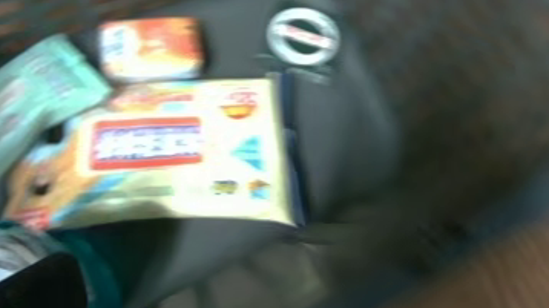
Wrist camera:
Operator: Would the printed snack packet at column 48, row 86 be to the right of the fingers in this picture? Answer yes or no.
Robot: No.
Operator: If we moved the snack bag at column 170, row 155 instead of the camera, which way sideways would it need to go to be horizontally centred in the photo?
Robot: Right.
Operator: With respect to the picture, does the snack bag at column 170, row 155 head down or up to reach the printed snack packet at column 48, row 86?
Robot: Up.
